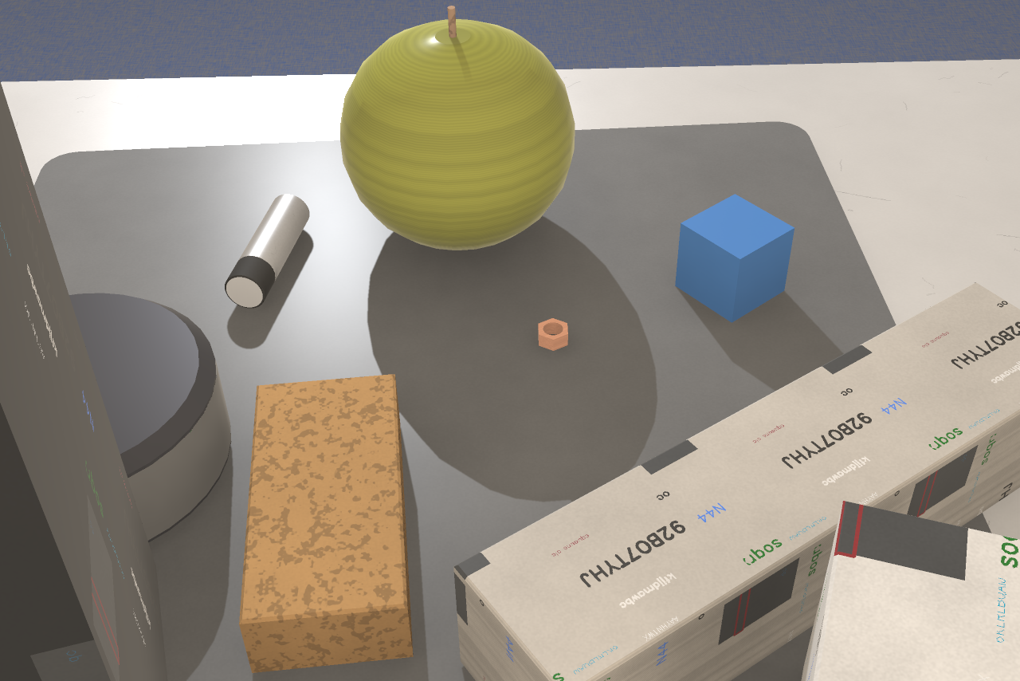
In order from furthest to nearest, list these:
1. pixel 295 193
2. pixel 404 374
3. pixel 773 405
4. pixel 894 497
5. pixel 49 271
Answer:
pixel 295 193 → pixel 404 374 → pixel 773 405 → pixel 894 497 → pixel 49 271

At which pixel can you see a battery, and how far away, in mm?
(267, 251), 423 mm

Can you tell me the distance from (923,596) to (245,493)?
0.19 metres

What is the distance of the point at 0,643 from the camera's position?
0.679 ft

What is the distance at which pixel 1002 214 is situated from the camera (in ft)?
1.50

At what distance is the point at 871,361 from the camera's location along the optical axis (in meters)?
0.34

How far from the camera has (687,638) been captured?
276 mm

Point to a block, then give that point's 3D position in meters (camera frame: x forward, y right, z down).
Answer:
(733, 257), at (0.395, 0.072, -0.027)

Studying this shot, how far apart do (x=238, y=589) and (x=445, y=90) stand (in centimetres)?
16.8

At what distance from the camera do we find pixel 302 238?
17.75 inches

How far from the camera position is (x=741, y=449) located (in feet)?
1.02

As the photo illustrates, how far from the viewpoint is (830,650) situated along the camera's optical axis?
0.24 metres

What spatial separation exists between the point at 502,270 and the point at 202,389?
0.13 meters

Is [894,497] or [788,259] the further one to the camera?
[788,259]

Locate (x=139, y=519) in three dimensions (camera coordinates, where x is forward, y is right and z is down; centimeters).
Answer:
(31.7, -9.6, 4.6)

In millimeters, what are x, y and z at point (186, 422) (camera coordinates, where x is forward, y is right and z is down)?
(332, -88, 22)

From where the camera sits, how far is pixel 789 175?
0.48m

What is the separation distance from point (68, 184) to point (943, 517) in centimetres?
34.6
